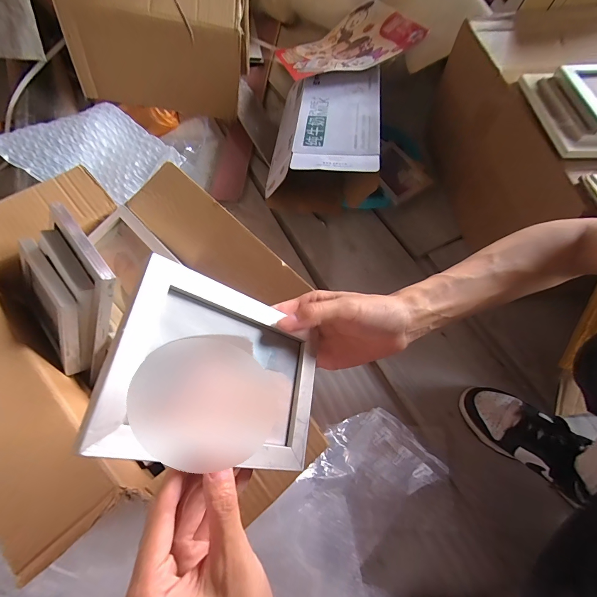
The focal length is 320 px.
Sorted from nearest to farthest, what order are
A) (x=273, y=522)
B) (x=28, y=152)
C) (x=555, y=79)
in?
(x=273, y=522)
(x=555, y=79)
(x=28, y=152)

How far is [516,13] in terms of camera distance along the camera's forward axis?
0.598m

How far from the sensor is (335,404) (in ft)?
1.885

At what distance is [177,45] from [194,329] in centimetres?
84.0

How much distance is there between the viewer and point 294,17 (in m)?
1.063

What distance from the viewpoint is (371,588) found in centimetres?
43.3

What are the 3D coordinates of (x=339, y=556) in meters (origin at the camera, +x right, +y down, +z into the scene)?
(0.049, 0.308, 0.382)

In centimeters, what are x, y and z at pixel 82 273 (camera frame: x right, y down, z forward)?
(-25.3, -2.9, 37.4)

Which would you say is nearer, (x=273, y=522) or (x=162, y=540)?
(x=162, y=540)

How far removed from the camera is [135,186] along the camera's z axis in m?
0.739

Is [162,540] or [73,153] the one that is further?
[73,153]

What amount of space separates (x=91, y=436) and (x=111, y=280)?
0.241 m

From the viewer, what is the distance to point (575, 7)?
611mm

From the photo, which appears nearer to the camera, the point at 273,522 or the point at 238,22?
the point at 273,522

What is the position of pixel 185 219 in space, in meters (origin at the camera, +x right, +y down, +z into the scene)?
(-0.158, -0.110, 0.445)

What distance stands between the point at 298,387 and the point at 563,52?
0.813 meters

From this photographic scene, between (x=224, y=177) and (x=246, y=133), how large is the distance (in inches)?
6.01

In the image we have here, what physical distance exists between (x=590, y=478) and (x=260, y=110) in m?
1.013

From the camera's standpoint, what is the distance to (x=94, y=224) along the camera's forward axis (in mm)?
464

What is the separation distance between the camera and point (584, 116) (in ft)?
1.451

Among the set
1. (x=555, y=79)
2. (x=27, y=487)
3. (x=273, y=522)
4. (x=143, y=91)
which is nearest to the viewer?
(x=27, y=487)

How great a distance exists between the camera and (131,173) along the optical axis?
2.408ft

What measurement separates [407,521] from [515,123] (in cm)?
65.2
